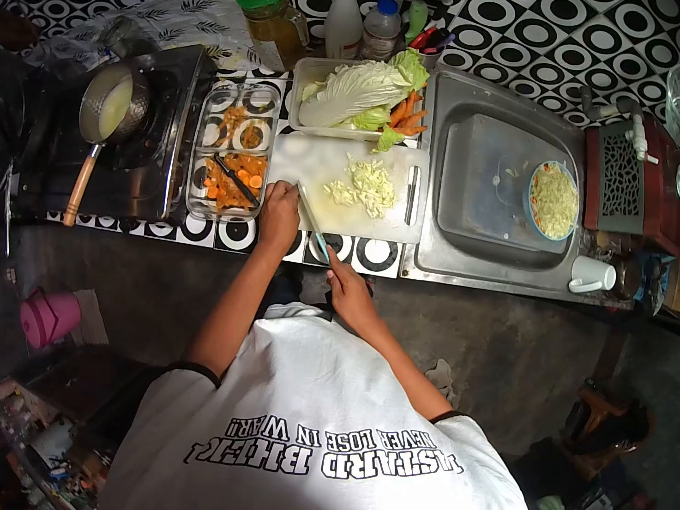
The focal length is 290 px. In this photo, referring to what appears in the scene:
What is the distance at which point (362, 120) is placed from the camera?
48.5 cm

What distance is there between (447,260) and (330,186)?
295mm

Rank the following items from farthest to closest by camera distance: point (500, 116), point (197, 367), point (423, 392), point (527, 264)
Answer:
point (527, 264) → point (500, 116) → point (423, 392) → point (197, 367)

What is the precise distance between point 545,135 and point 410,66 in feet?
1.484

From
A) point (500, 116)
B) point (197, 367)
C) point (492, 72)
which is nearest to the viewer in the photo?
point (197, 367)

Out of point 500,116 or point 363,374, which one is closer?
point 363,374

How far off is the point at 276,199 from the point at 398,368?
36.0cm

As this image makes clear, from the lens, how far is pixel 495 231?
561 millimetres

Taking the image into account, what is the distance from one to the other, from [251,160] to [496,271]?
0.603 meters

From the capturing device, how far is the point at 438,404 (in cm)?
40.5

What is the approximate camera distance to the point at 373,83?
368 mm

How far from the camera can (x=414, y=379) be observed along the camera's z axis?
435 mm

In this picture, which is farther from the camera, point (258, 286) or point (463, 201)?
point (463, 201)

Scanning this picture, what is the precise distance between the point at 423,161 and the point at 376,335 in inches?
14.17

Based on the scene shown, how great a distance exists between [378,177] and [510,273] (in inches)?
15.43

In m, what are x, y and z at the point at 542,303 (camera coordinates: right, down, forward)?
(1.307, 0.305, 1.475)

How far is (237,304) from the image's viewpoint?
422mm

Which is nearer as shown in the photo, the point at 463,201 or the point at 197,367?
the point at 197,367

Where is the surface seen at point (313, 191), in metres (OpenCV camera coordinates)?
(-0.054, -0.128, 0.563)

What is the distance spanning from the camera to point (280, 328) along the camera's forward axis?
0.435 m

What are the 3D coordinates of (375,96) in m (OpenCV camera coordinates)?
(0.057, -0.249, 0.396)

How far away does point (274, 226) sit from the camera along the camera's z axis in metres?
0.479

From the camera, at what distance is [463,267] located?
0.599 metres
